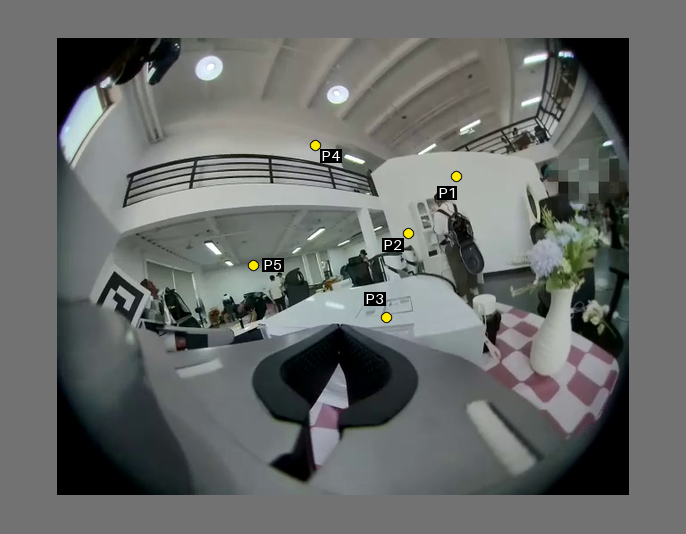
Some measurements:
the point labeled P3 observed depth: 0.19 m
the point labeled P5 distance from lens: 4.95 m
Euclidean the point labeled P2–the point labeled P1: 1.62 m
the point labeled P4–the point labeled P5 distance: 4.83 m
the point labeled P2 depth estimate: 3.00 m
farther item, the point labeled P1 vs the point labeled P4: the point labeled P4
